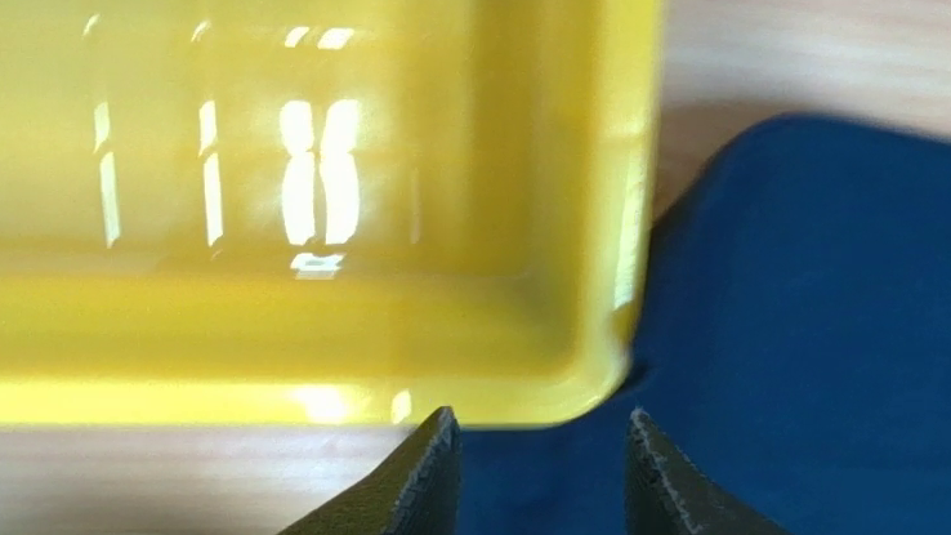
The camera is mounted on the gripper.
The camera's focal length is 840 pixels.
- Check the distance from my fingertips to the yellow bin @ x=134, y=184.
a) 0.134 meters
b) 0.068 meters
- a
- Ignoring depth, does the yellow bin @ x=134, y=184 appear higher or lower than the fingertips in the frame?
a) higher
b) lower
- a
